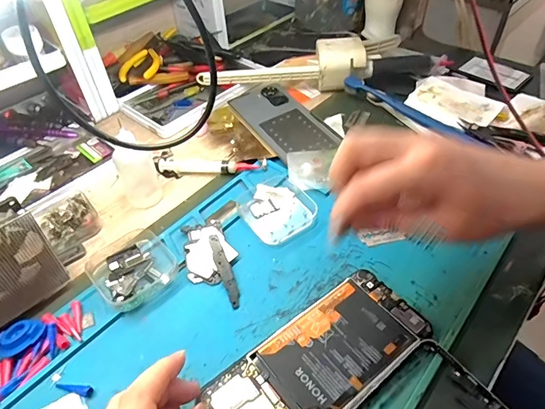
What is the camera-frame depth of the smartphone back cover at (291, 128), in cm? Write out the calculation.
Opposite edges: (228, 102), (340, 142)
True size parallel to the image plane ≈ 14.5 cm
Size in the image = √((340 − 228)² + (142 − 102)²) = 119 px
Focal length ≈ 400 px
Distance = focal length × true size ÷ size in the image = 400 × 14.5 ÷ 119 = 48.7 cm
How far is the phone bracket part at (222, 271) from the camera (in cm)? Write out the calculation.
Opposite edges: (212, 235), (237, 308)
True size parallel to the image plane ≈ 6.6 cm
Size in the image = √((237 − 212)² + (308 − 235)²) = 77 px
Distance = focal length × true size ÷ size in the image = 400 × 6.6 ÷ 77 = 34.3 cm
